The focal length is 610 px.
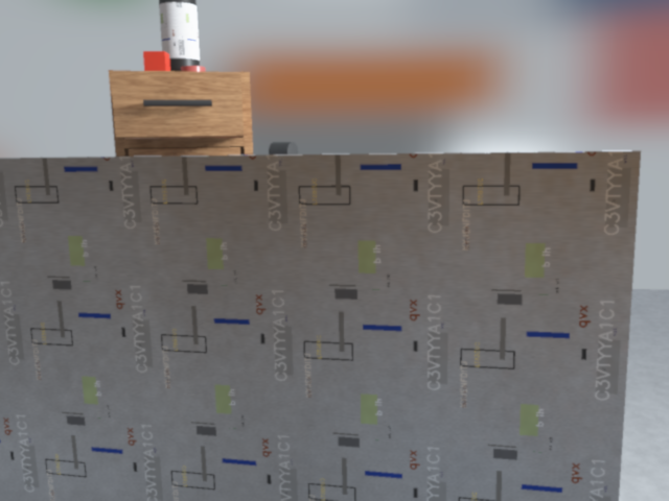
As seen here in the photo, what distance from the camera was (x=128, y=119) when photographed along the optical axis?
1.029 m

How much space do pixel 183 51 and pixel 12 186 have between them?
604mm

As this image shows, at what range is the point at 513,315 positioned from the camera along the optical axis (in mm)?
683

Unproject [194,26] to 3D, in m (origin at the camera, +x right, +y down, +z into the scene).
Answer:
(-0.293, -0.472, 1.309)

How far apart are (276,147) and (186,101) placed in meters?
0.673

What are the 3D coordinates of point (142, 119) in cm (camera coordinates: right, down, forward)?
(-31.7, -21.7, 103.3)

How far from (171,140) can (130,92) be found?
190mm

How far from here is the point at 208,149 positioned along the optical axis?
121.0 centimetres

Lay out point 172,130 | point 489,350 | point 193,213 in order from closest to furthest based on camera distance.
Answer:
1. point 489,350
2. point 193,213
3. point 172,130

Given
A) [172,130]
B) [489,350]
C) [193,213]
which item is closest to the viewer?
[489,350]

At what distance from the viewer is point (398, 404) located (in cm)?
73.3

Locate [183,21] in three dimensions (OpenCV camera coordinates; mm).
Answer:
(-312, -475, 1287)

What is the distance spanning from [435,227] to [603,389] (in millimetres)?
262

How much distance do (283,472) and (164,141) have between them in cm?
69.9

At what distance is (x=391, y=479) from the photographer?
29.60 inches

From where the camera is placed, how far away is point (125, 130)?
3.382 ft

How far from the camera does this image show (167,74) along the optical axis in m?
1.029

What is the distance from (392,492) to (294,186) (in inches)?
15.46

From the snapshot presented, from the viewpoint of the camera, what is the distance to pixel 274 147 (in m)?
1.678

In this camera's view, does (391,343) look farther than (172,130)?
No

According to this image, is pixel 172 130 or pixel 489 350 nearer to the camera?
pixel 489 350

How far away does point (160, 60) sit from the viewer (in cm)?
120.4
